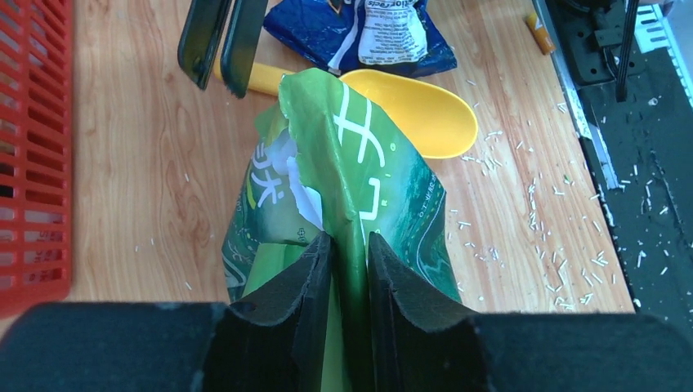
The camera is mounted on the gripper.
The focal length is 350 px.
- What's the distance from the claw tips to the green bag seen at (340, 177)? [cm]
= 3.1
